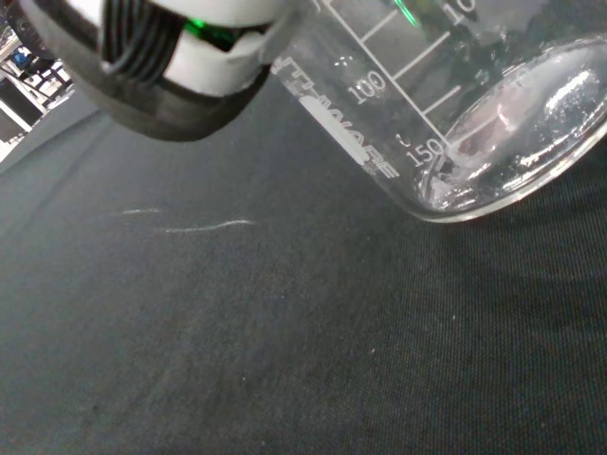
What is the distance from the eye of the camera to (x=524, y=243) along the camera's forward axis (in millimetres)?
135

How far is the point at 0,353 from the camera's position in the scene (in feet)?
0.893

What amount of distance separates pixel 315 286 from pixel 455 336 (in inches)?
2.03

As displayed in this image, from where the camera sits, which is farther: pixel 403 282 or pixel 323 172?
pixel 323 172

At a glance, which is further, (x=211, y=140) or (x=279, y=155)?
(x=211, y=140)

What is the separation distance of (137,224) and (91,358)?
0.087 m

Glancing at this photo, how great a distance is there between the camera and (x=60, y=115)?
26.72 inches

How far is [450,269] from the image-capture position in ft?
0.466

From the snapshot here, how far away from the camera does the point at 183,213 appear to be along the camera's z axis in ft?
0.865

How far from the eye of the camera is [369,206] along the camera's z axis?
182 mm

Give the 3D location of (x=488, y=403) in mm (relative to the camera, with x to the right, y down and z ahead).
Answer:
(35, 34, 112)

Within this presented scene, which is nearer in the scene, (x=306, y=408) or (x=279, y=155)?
(x=306, y=408)

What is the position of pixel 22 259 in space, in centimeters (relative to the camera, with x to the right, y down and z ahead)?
(-17.4, 1.9, 35.9)

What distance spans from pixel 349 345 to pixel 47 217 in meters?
0.312

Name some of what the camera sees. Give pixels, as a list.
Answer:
- beaker (493,113)

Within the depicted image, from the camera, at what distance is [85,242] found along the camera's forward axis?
1.028 ft

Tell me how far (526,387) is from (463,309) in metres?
0.026

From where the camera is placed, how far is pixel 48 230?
14.49 inches
